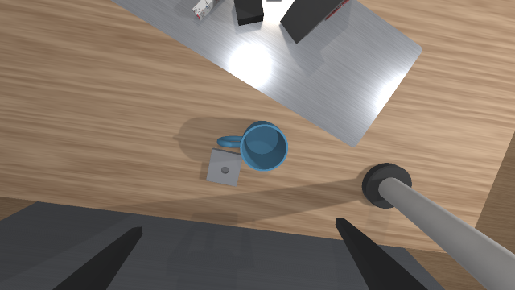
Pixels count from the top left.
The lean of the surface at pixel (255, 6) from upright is 90°.
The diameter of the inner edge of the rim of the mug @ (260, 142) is 3 inches.
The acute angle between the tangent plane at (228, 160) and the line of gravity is 90°.
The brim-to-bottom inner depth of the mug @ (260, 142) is 3 inches.
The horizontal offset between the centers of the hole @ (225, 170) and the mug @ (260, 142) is 4 inches.
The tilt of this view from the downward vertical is 13°.
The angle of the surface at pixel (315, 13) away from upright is 15°.
